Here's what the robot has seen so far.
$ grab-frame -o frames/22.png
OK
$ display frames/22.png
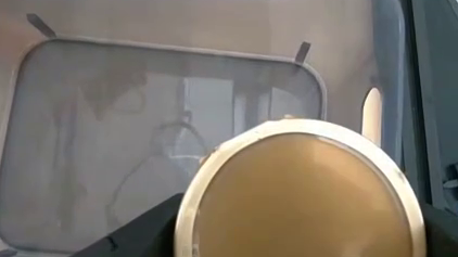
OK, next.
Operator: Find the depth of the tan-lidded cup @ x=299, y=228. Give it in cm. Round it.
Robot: 8
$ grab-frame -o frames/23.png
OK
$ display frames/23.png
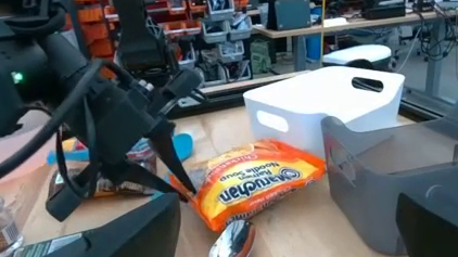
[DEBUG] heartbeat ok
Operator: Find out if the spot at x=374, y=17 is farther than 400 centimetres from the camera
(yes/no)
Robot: no
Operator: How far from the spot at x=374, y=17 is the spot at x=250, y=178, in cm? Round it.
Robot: 234
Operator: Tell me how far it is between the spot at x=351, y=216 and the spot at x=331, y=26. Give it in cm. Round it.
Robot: 214
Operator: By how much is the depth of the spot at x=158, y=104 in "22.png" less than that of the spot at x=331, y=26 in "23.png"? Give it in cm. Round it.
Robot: 204
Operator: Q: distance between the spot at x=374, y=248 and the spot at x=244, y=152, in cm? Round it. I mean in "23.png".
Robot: 17
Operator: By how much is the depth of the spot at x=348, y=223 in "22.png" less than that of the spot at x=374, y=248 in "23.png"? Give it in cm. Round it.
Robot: 20
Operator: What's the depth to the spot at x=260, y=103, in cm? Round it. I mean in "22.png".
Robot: 20
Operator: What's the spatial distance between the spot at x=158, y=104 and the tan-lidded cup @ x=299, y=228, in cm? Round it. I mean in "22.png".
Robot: 14
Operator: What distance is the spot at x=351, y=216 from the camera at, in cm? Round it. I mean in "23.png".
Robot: 31
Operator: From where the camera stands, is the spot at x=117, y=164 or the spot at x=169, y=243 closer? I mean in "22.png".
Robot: spot at x=169, y=243
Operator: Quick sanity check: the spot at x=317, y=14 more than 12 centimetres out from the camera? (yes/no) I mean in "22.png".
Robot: yes
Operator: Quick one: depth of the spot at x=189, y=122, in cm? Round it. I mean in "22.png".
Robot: 20
